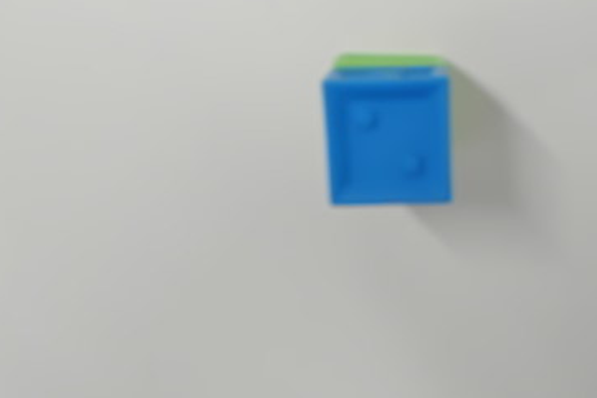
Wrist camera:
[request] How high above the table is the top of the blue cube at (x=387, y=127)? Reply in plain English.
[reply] Its top is 10.2 centimeters up.
